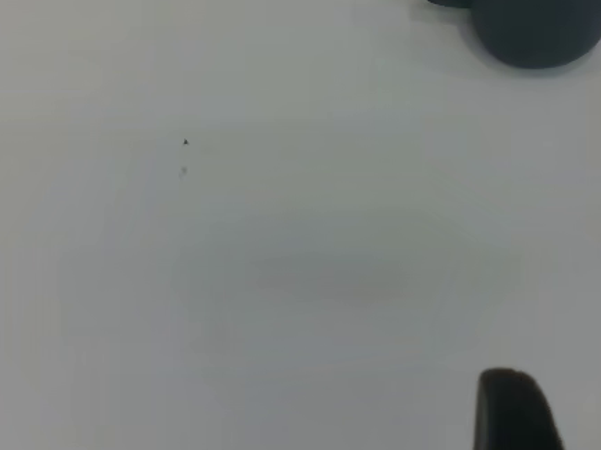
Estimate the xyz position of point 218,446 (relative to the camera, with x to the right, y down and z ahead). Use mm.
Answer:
(-44, 118, 453)

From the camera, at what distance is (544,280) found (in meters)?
0.48

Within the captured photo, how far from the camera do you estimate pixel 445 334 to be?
18.64 inches

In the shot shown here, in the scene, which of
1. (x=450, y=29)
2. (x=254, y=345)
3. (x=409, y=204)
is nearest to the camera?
(x=254, y=345)

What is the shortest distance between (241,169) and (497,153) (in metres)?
0.16

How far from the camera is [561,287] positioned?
48.2 centimetres

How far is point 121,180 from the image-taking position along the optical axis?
0.54 m

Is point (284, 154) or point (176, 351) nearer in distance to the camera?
point (176, 351)

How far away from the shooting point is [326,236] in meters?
0.51

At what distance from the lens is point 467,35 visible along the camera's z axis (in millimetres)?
574

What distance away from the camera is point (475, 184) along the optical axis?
1.701ft

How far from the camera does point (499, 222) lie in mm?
505

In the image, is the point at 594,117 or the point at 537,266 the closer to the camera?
the point at 537,266

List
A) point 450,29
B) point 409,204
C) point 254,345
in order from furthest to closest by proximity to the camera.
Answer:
point 450,29, point 409,204, point 254,345

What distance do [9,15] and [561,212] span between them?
39.8 cm

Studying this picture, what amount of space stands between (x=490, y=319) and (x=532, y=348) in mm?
28

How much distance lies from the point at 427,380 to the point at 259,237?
0.13 m

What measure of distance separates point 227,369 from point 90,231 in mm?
124

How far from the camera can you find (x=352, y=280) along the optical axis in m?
0.49

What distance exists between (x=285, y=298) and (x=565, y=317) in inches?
6.27

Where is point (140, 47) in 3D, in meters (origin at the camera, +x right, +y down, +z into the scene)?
(-0.108, -0.121, 0.587)

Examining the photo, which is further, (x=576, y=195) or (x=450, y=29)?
(x=450, y=29)

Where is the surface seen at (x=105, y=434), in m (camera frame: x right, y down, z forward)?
(-0.104, 0.112, 0.461)
